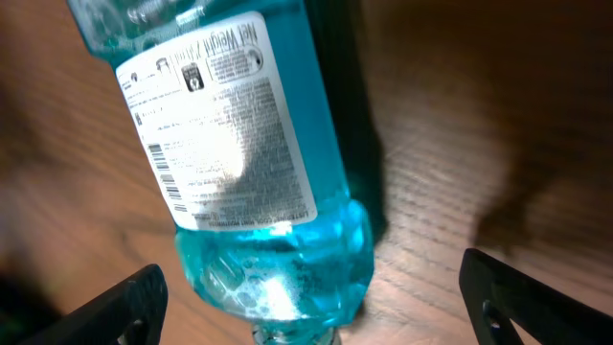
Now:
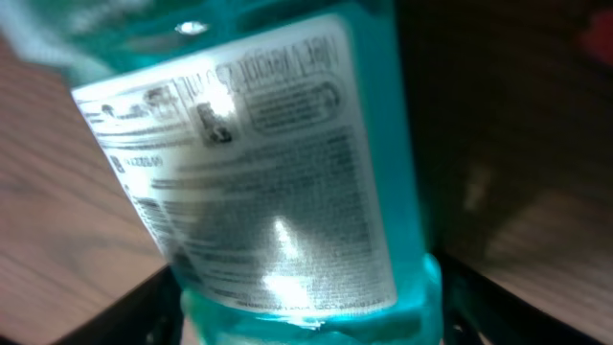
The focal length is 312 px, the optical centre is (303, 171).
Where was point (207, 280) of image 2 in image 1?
moved
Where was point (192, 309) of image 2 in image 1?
moved
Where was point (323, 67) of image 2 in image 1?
moved
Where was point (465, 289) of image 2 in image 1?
on the gripper
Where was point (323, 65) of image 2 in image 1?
moved
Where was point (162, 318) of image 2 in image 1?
on the gripper
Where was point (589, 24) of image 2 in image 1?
out of view
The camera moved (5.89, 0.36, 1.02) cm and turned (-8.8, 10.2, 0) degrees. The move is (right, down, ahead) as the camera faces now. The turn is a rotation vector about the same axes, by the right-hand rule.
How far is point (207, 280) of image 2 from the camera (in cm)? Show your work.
In image 1: it moved, so can't triangulate
Depth by eye ~ 8.1 cm
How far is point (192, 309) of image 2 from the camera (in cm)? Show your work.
In image 1: it moved, so can't triangulate
Depth by eye ~ 8.6 cm
